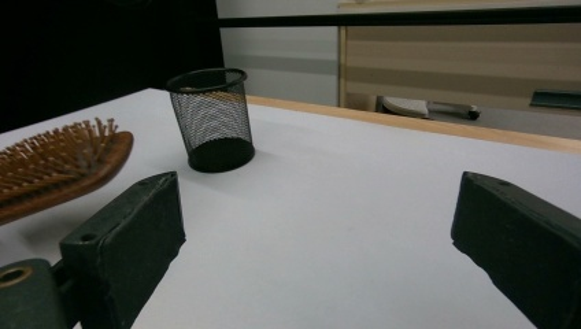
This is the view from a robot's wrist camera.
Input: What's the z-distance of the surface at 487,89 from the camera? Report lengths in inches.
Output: 48.3
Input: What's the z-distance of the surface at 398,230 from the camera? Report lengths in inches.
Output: 9.4
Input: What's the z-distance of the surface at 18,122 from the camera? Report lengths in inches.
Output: 45.5
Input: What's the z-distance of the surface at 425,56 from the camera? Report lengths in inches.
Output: 50.7
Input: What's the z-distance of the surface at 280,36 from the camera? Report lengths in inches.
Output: 62.1
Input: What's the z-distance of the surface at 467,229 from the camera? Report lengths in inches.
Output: 3.5
